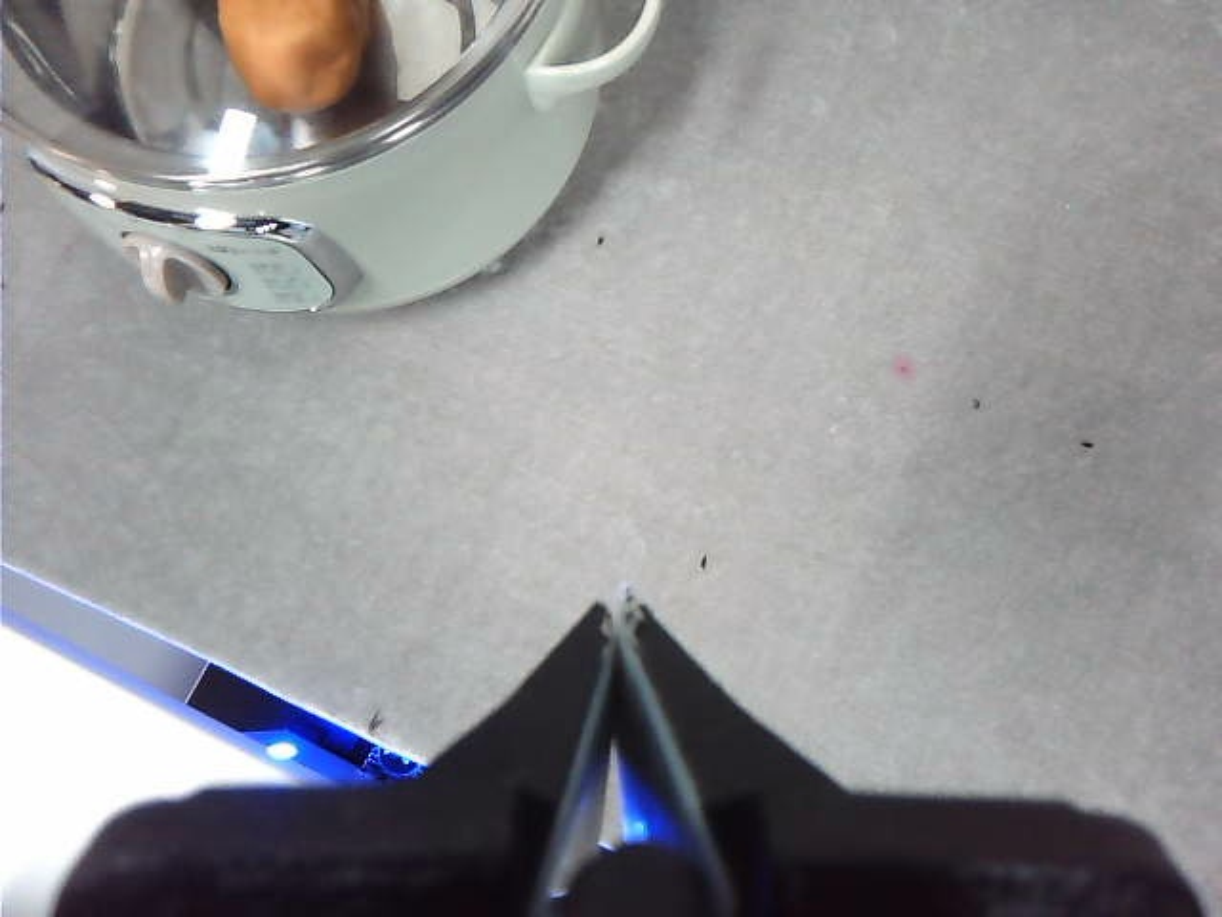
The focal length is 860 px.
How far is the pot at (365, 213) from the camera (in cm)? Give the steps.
Real size ≈ 21.2 cm
Opposite edges: (23, 156), (579, 156)
Size in pixels = 579 - 23 = 556 px
Depth = focal length · real size / size in pixels = 860 · 21.2 / 556 = 32.8 cm
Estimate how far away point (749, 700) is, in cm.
38.6
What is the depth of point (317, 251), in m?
0.32
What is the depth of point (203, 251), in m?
0.32
